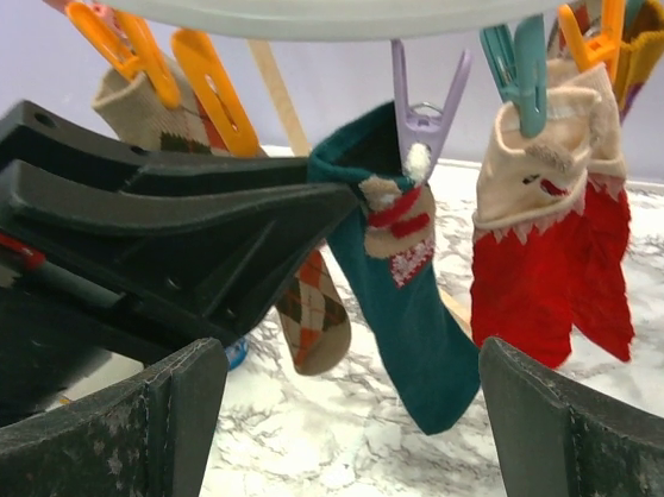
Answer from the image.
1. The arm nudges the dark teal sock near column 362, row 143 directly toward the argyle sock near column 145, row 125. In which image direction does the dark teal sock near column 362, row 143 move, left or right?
Left
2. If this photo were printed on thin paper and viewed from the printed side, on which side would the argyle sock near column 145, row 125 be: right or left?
Left
